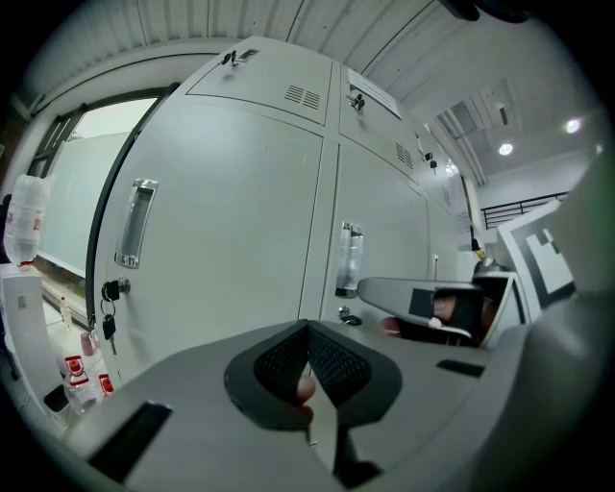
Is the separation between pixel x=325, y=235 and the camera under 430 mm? yes
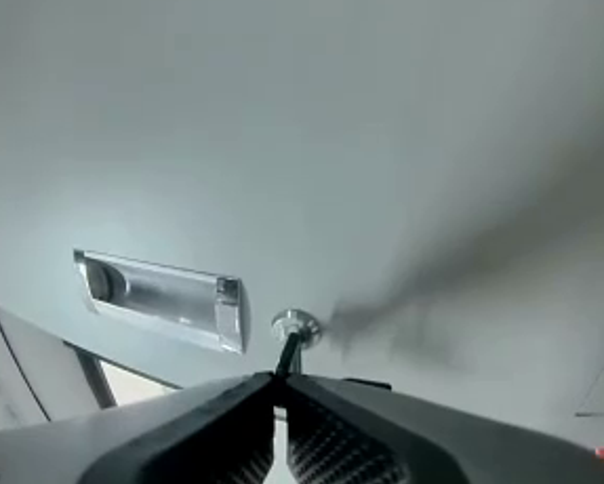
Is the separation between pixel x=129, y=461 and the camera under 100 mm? yes
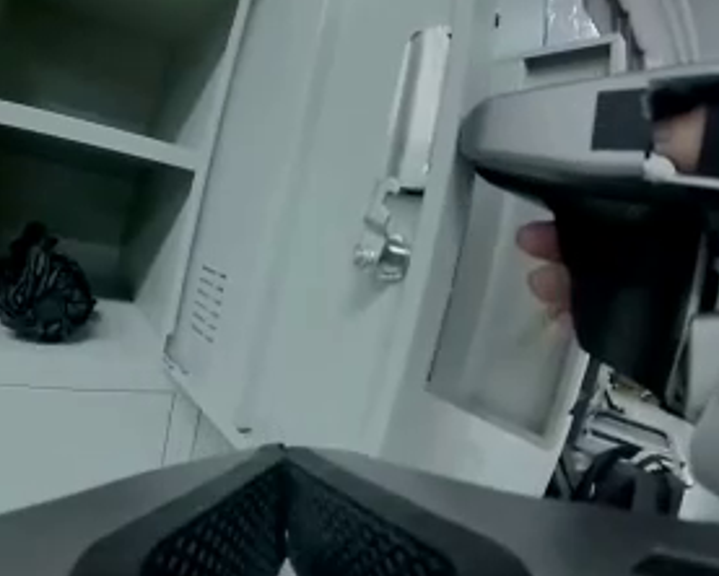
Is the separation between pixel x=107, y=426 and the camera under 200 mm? no
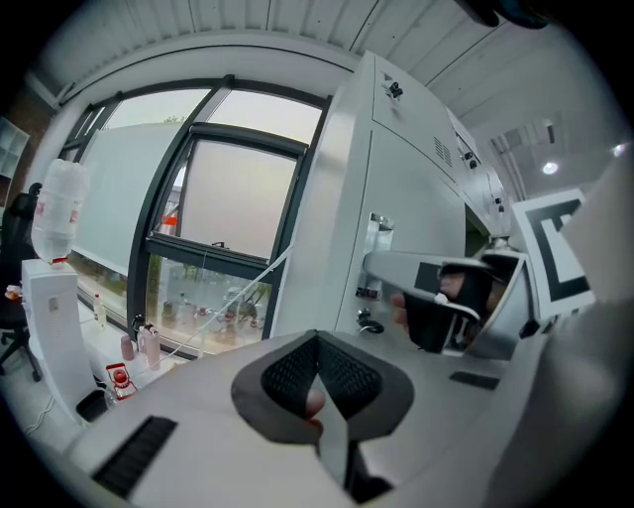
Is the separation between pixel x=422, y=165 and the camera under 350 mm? yes
